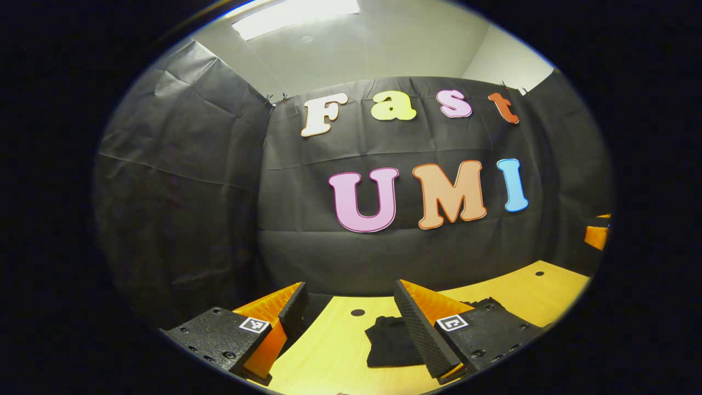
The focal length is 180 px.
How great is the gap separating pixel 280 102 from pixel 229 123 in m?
0.566

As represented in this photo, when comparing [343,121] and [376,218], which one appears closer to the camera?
[376,218]

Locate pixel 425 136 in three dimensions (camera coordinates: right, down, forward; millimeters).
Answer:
(353, -338, 722)

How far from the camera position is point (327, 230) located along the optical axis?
0.766m

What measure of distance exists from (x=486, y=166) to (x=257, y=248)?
4.049 ft

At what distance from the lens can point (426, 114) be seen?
0.730m

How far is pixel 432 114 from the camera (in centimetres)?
72.0

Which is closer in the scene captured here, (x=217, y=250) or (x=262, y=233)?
(x=217, y=250)

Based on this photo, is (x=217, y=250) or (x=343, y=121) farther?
(x=343, y=121)

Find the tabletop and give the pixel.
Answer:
(340, 356)

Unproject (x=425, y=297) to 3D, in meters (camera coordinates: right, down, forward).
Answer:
(0.054, 0.080, 0.098)

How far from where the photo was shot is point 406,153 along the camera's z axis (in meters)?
0.738

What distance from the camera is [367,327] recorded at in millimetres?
413

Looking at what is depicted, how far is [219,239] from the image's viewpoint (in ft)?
1.749

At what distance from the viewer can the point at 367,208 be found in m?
0.749

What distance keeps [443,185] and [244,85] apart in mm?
1232

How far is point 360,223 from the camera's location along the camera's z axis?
2.432ft

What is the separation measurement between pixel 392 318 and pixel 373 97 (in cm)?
116.6

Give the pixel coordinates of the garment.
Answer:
[392,343]
